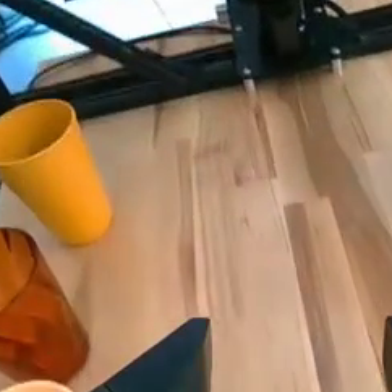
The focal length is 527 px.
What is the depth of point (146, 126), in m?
0.646
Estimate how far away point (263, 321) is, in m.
0.433
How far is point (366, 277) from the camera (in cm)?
44.2
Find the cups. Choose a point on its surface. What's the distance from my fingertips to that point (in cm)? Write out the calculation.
Where the fingertips would meet: at (307, 340), depth ≈ 10.9 cm
Cups: at (50, 167), depth ≈ 44.1 cm
Forward = object depth − fingertip depth = 44.1 − 10.9 = 33.2 cm
Right of the fingertips ≈ -18.4 cm
Down from the fingertips ≈ -8.8 cm
Distance = √(forward² + right² + down²) = √(33.2² + (-18.4)² + (-8.8)²) = 39.0 cm
